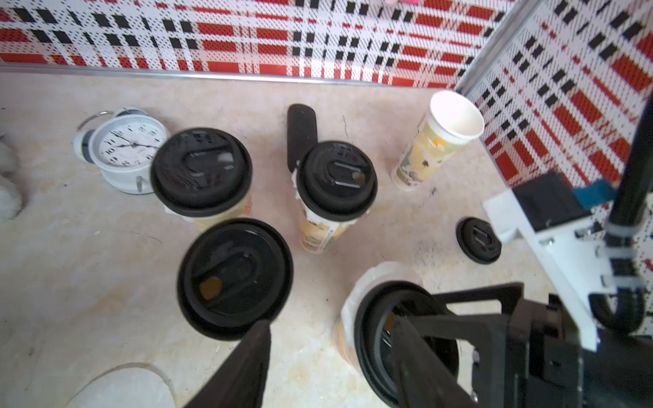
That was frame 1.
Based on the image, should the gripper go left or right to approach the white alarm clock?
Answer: Left.
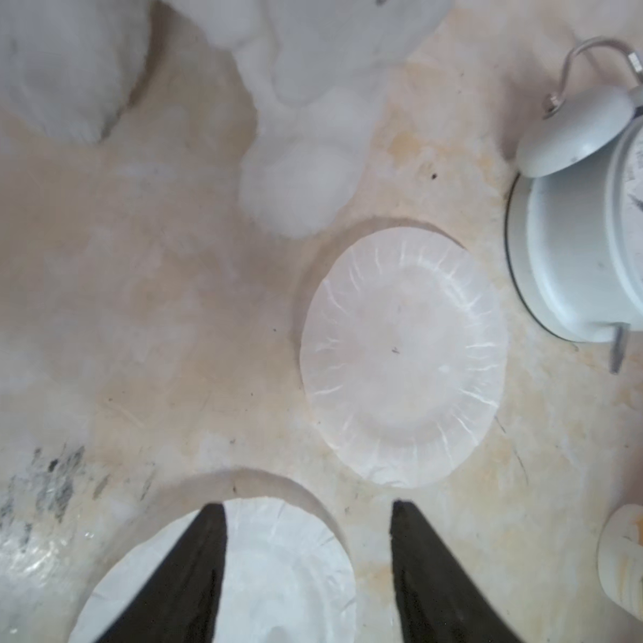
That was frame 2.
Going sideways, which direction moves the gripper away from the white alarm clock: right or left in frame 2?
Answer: Left.
